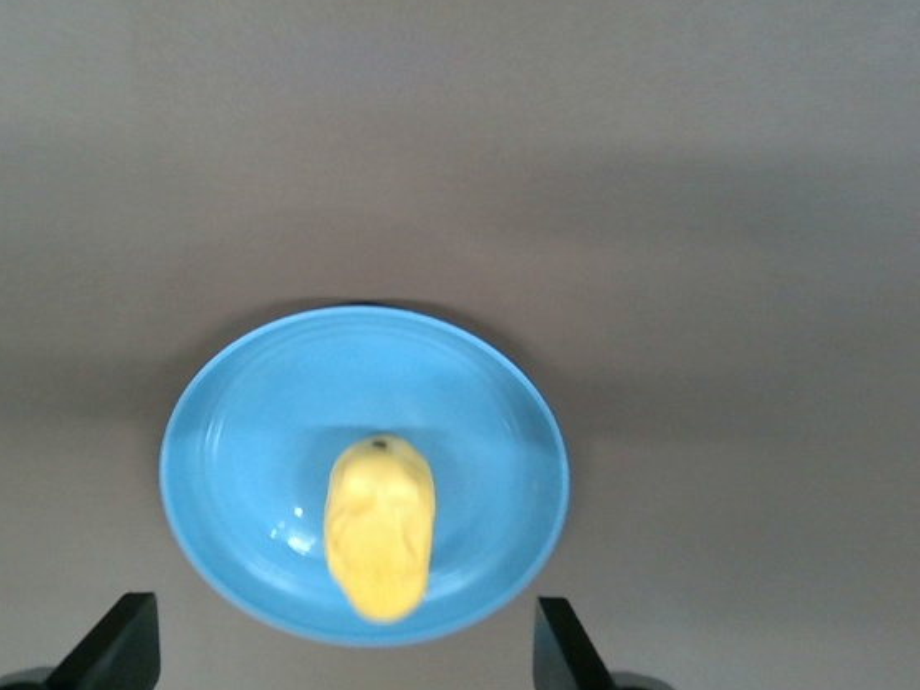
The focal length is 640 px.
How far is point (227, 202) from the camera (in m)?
0.28
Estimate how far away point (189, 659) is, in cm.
38.8
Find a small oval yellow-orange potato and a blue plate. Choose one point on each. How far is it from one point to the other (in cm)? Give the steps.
Small oval yellow-orange potato: pixel (381, 483), depth ≈ 28.5 cm
Blue plate: pixel (318, 379), depth ≈ 30.8 cm
Difference in the image plane ≈ 5.5 cm
Depth difference = 30.8 - 28.5 = 2.3 cm
Straight-line distance = sqrt(difference in the image plane^2 + depth difference^2) = sqrt(5.5^2 + 2.3^2) = 6.0 cm
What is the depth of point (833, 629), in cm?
36.4
